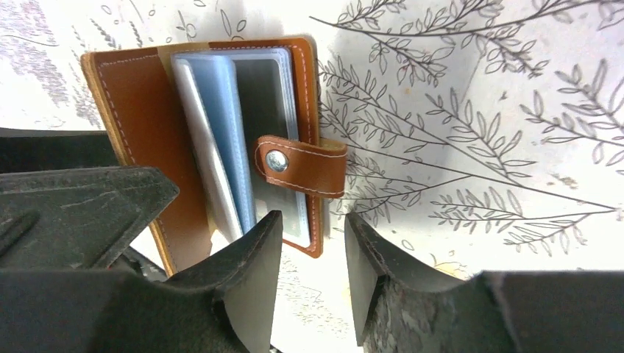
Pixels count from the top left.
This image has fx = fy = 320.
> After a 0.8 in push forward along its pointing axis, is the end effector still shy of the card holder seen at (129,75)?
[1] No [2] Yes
[1]
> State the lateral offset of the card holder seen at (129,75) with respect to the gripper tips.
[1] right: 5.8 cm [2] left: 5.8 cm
[2]
